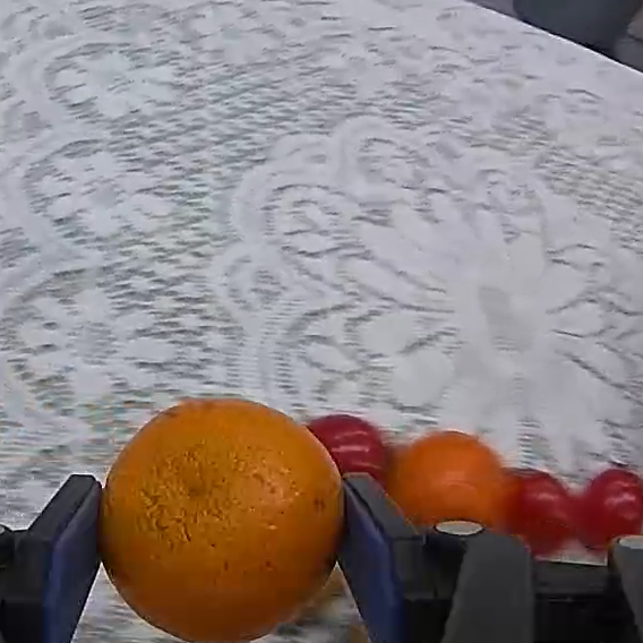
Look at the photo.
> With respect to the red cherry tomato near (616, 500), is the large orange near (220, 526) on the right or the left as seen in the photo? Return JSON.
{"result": "left"}
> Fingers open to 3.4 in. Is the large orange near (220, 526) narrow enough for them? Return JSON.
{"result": true}
